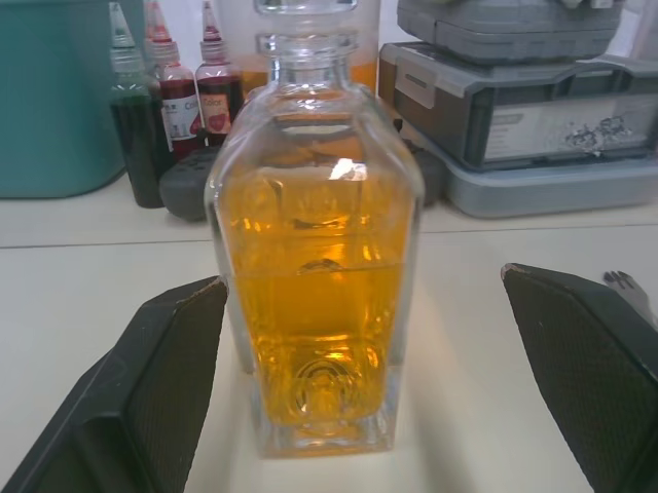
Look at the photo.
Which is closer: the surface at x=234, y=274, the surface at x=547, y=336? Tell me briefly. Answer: The surface at x=547, y=336.
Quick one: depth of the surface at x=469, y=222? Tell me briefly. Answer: I'd estimate 29.7 cm.
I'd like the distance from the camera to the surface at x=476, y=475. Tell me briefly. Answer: Estimated at 14.2 cm.
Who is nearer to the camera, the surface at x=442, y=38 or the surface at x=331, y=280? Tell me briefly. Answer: The surface at x=331, y=280, it seems.
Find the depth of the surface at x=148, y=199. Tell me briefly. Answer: Roughly 31.9 cm.
